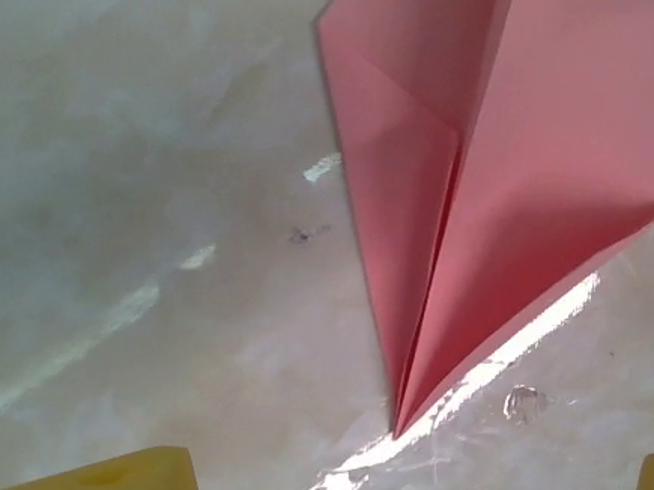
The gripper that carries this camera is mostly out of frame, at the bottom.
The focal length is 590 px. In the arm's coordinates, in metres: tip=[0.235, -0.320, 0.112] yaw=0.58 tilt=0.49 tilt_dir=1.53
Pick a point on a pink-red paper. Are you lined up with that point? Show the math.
Pink-red paper: pixel (520, 47)
Where the gripper would land: (322, 349)
Error right in the picture ≈ 0.066 m
Error up in the picture ≈ 0.100 m
Picture right, in the arm's axes = (cos(yaw), sin(yaw)) = (cos(0.58), sin(0.58)) = (0.836, 0.548)
Picture up, in the arm's axes = (-sin(yaw), cos(yaw)) = (-0.548, 0.836)
Move = error right × picture right + error up × picture up = 0.066 × (0.836, 0.548) + 0.100 × (-0.548, 0.836) = (0.000, 0.120) m
New position = tip + move = (0.235, -0.320) + (0.000, 0.120) = (0.235, -0.200) m
Distance to move = √(0.000² + 0.120²) = 0.120 m
Lined up (within 0.02 m)? 0.120 ≥ 0.02, so no
